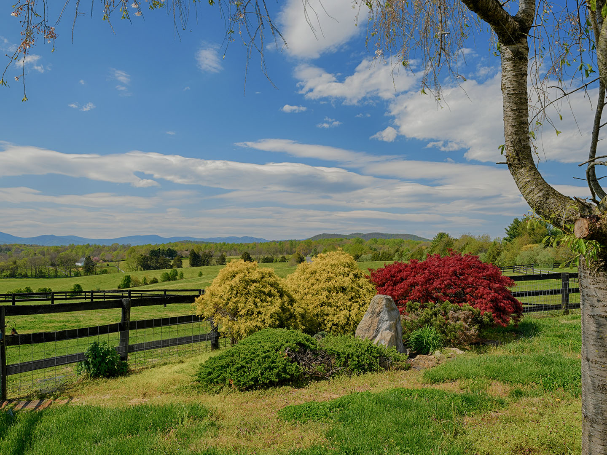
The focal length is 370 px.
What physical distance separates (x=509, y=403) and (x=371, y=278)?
5330mm

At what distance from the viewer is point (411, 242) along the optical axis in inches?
2148

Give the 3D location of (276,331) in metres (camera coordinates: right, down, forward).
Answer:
(-0.47, 1.80, 6.34)

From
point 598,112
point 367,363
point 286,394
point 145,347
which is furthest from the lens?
point 145,347

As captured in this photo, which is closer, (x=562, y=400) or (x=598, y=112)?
(x=598, y=112)

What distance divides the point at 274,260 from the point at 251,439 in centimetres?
5086

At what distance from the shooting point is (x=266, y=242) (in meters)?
69.4

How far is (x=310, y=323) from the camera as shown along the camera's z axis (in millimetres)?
8300

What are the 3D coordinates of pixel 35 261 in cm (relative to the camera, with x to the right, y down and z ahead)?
(-3884, 495, 5273)

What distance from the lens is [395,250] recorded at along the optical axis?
46413 millimetres

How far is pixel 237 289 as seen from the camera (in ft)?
24.6

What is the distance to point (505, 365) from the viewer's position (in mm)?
5801

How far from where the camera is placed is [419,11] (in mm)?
3502

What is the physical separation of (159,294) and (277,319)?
23183 mm

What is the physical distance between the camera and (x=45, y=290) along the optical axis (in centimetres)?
3247

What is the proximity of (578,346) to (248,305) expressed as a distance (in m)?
6.31

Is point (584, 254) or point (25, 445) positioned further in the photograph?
point (25, 445)

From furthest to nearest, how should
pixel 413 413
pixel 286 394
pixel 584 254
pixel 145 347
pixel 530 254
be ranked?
pixel 530 254, pixel 145 347, pixel 286 394, pixel 413 413, pixel 584 254

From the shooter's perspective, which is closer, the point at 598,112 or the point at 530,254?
the point at 598,112

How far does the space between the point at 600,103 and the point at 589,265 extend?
1.49 meters

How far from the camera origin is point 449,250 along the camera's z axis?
32.9ft

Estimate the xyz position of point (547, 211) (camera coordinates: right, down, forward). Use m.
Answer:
(1.73, -0.11, 2.66)

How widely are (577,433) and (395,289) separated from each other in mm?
5475
